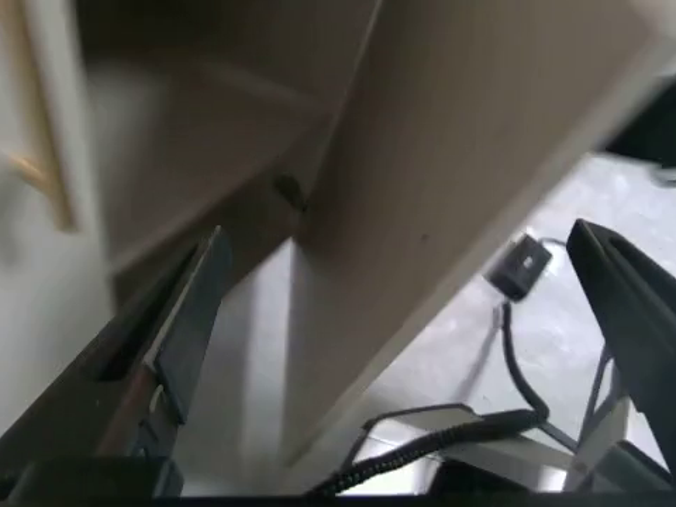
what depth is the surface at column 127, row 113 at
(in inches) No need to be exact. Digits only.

19

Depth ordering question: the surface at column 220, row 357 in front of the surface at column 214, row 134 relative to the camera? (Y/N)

N

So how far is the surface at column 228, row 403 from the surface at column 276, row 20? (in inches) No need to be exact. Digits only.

23

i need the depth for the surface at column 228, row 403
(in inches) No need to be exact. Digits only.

30

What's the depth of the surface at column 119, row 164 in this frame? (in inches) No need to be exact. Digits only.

17

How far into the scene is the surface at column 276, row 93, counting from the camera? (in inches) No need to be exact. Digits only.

23

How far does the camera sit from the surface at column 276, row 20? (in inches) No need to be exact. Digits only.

21

